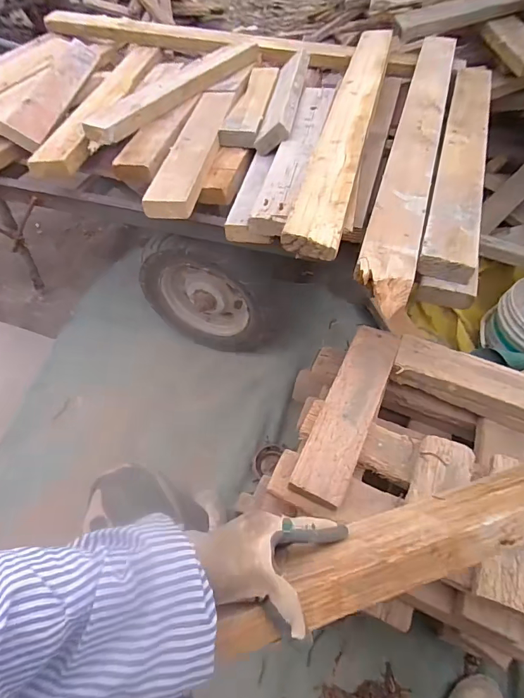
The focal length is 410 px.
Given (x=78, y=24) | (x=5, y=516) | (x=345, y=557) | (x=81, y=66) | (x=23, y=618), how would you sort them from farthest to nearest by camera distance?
(x=78, y=24) > (x=81, y=66) > (x=5, y=516) > (x=345, y=557) > (x=23, y=618)

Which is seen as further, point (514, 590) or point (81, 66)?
point (81, 66)

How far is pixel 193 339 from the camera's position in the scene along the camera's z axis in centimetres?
125.7

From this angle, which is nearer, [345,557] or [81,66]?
[345,557]

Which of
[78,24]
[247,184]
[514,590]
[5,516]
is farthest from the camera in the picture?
[78,24]

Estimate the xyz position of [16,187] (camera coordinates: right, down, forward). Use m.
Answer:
(-0.627, -0.413, 1.059)

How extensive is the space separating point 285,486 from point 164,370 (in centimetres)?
66.5

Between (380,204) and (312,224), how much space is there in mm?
167

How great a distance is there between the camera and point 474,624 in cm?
64.5

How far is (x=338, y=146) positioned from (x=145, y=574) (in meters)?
0.767

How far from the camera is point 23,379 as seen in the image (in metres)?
1.232

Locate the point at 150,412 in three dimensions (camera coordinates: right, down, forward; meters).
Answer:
(-0.322, 0.183, 1.193)

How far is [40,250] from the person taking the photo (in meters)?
1.519

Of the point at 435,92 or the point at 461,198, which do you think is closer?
the point at 461,198

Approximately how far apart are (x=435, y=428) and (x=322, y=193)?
558 millimetres

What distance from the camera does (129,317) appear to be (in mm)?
1304

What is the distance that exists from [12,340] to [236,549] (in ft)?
3.968

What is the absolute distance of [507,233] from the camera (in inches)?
51.63

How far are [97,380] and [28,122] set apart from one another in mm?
680

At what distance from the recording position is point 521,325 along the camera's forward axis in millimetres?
1068

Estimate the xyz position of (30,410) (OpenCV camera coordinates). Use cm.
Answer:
(-65.4, 17.4, 117.2)

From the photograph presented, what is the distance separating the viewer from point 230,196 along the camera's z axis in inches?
34.73

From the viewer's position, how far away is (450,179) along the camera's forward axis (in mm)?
786
